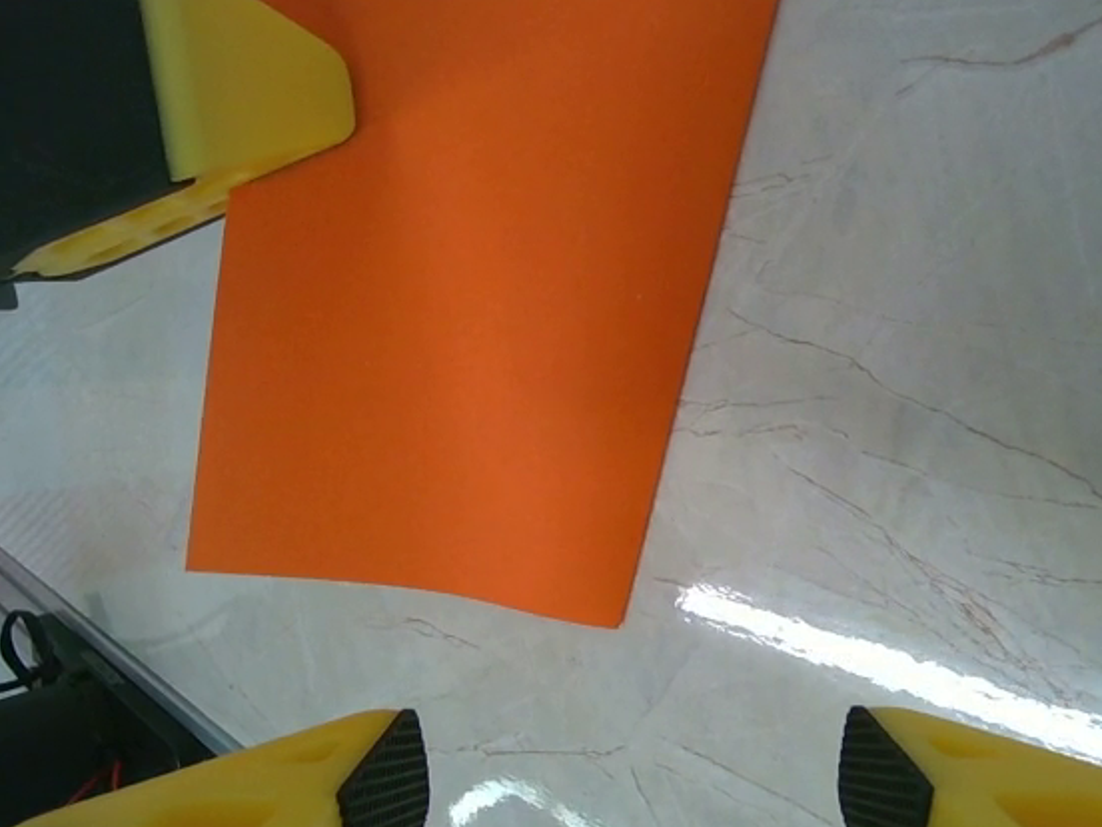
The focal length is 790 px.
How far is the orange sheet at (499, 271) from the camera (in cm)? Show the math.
True span ≈ 9.5 cm
Edge pixels: (226, 234), (701, 299)
Span in the image = √((701 − 226)² + (299 − 234)²) = 479 px
Distance = focal length × true span ÷ span in the image = 790 × 9.5 ÷ 479 = 15.7 cm
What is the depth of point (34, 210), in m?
0.115
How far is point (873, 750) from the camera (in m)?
0.082
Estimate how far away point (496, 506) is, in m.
0.177
